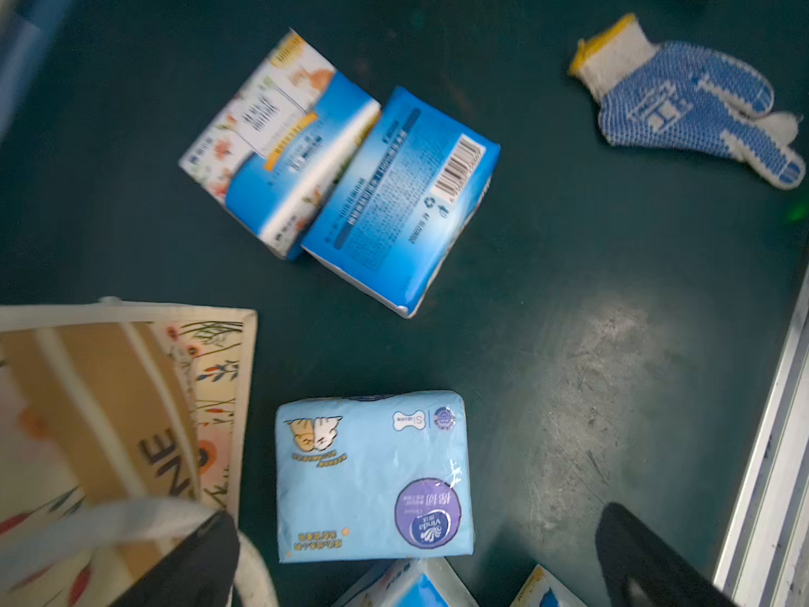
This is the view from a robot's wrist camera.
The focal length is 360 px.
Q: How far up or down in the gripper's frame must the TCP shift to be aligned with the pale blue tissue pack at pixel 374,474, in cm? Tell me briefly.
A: The gripper should go 12.7 cm down.
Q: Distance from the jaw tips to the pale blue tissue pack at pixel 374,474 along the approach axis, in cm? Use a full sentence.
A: Along the gripper's pointing direction, the pale blue tissue pack at pixel 374,474 lies ahead of the fingertips by 11.2 cm.
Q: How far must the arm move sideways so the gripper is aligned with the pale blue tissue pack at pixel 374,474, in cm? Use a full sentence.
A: The side-to-side move that centers the gripper on the pale blue tissue pack at pixel 374,474 is 2.8 cm left.
